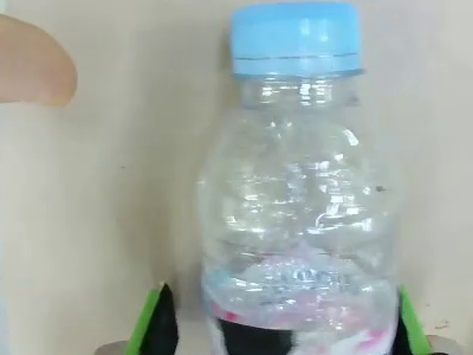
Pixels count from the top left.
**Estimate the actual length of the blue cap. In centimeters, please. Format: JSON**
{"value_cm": 3.3}

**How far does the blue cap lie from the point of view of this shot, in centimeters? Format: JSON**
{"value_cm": 9.5}

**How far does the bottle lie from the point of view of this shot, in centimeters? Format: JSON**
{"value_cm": 10.1}

